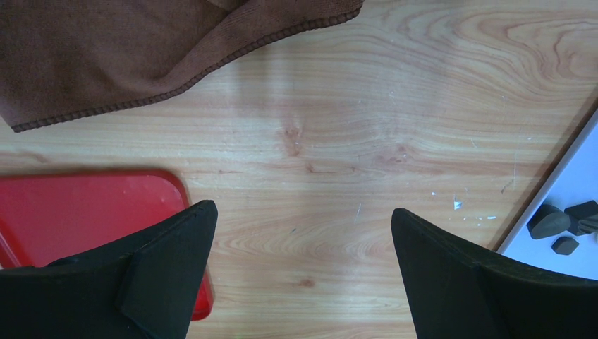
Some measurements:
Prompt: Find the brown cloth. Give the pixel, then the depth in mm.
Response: x=127, y=49, 208 millimeters

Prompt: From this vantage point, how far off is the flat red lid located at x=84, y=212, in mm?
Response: 275

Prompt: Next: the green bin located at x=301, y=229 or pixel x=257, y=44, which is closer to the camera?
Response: Not visible.

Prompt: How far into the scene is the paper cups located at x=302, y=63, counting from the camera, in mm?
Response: Not found.

